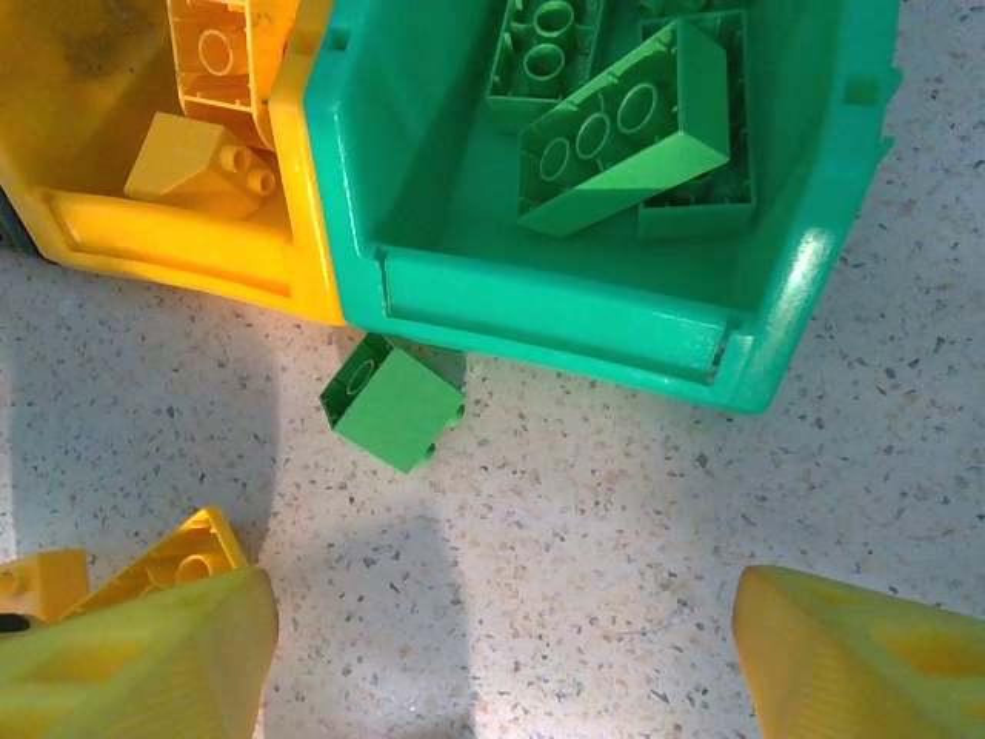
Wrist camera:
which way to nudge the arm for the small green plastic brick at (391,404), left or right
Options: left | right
left
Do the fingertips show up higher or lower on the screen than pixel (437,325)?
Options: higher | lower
lower
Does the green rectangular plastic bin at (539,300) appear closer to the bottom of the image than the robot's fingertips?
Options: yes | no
no
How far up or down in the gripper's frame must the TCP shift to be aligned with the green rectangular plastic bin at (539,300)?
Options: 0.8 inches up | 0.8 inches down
0.8 inches up
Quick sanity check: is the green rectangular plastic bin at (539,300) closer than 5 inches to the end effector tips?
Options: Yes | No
Yes
